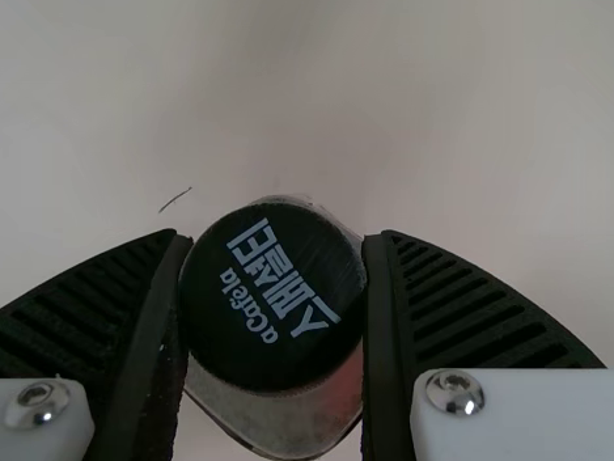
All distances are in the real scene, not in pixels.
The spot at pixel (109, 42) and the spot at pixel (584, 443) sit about 346 millimeters from each other.
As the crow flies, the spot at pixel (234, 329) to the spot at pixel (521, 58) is 289 millimeters.
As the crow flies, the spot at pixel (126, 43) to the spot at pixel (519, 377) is 329 millimeters.
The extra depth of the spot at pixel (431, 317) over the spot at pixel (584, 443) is 30 millimeters.
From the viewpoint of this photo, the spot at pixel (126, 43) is 328 millimeters away.
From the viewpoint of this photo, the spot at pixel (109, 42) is 329 millimeters away.
